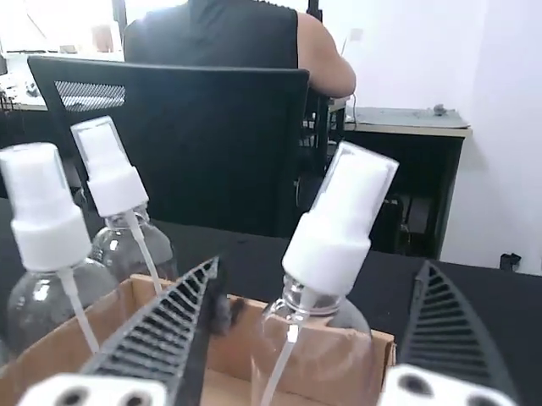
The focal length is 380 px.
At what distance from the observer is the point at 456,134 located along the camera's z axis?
56.24 inches

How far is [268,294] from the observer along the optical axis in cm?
29.4

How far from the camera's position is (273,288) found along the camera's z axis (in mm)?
303

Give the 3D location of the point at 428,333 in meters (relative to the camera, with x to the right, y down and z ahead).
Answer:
(0.037, 0.031, 0.088)

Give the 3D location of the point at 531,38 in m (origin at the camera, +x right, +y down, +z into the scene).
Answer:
(0.883, -0.536, 1.273)

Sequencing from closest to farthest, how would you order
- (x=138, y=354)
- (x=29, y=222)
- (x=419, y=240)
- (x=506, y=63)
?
(x=138, y=354), (x=29, y=222), (x=506, y=63), (x=419, y=240)

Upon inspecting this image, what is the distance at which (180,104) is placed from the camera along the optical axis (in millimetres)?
698

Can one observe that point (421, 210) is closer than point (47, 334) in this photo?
No

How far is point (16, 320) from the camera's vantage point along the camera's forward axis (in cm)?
13.6

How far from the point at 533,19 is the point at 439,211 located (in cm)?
75.6

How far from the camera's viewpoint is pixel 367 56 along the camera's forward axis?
183.8 centimetres

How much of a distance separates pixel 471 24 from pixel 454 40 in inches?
3.31

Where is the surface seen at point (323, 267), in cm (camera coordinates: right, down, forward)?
(1.9, 2.3, 13.0)

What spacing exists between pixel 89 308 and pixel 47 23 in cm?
264.9

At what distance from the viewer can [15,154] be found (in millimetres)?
126

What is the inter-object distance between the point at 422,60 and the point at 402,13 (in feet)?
0.72

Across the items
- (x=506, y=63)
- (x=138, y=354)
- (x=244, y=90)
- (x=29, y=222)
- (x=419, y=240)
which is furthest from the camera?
(x=419, y=240)

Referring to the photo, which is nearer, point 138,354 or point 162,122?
point 138,354

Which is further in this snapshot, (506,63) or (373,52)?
(373,52)

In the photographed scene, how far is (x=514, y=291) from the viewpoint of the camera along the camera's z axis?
0.30 meters

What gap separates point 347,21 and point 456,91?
0.59 m

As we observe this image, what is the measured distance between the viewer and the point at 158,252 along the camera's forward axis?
0.18 meters

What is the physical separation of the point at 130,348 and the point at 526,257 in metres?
1.55
